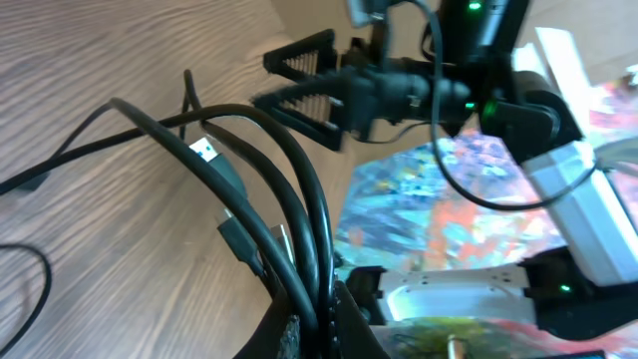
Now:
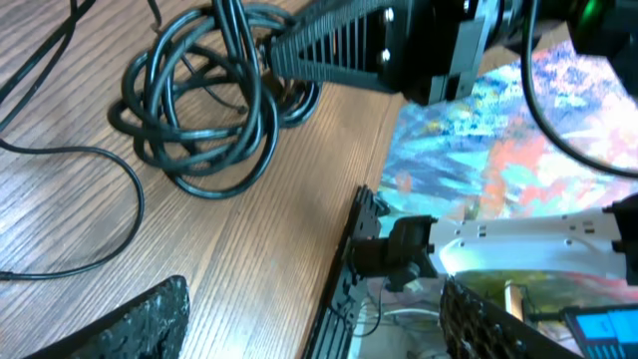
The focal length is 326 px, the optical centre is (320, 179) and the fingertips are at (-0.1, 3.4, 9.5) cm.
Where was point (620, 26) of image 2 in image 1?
[501, 117]
